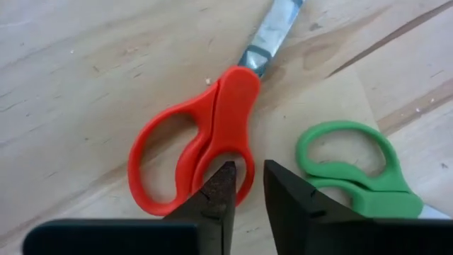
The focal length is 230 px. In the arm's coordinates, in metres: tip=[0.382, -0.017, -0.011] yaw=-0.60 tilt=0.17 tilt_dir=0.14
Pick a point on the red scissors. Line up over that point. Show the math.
Red scissors: pixel (219, 109)
Going straight down, the gripper lands at: (249, 169)
Error right in the picture ≈ -0.015 m
Error up in the picture ≈ 0.030 m
Picture right, in the arm's axes = (cos(yaw), sin(yaw)) = (cos(-0.60), sin(-0.60)) = (0.825, -0.565)
Picture up, in the arm's axes = (-sin(yaw), cos(yaw)) = (0.565, 0.825)
Move = error right × picture right + error up × picture up = -0.015 × (0.825, -0.565) + 0.030 × (0.565, 0.825) = (0.005, 0.033) m
Goal = tip + move = (0.382, -0.017) + (0.005, 0.033) = (0.387, 0.016) m
Distance to move = √(0.005² + 0.033²) = 0.033 m
Lined up already (within 0.02 m)? 0.033 ≥ 0.02, so no
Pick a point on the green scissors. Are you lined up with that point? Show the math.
Green scissors: pixel (384, 198)
Going straight down, the gripper lands at: (249, 169)
Error right in the picture ≈ 0.073 m
Error up in the picture ≈ -0.019 m
Picture right, in the arm's axes = (cos(yaw), sin(yaw)) = (cos(-0.60), sin(-0.60)) = (0.825, -0.565)
Picture up, in the arm's axes = (-sin(yaw), cos(yaw)) = (0.565, 0.825)
Move = error right × picture right + error up × picture up = 0.073 × (0.825, -0.565) + (-0.019) × (0.565, 0.825) = (0.049, -0.057) m
Goal = tip + move = (0.382, -0.017) + (0.049, -0.057) = (0.431, -0.074) m
Distance to move = √(0.049² + (-0.057)²) = 0.075 m
Lined up (within 0.02 m)? 0.075 ≥ 0.02, so no
